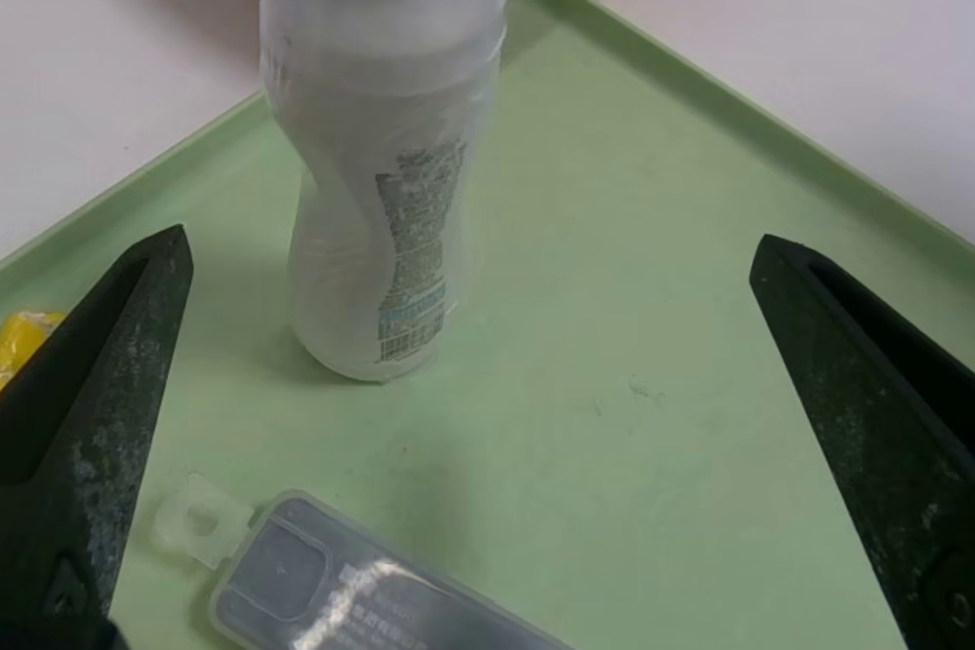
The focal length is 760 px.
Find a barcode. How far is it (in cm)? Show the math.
Position in the image: (404, 345)
Opposite edges: (381, 355), (442, 322)
Size in pixels = sqrt((442 - 381)^2 + (355 - 322)^2) = 69 px
Real size ≈ 1.8 cm
Distance = focal length * real size / size in pixels = 760 * 1.8 / 69 = 19.8 cm
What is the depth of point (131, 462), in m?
0.094
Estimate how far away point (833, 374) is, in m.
0.098
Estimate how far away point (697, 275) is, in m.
0.236
